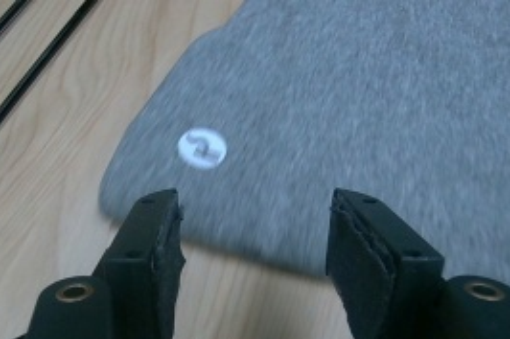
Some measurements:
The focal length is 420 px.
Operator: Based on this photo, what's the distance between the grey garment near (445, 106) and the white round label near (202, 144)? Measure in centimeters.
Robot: around 9.5 centimeters
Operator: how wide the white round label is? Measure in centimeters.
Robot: around 1.7 centimeters
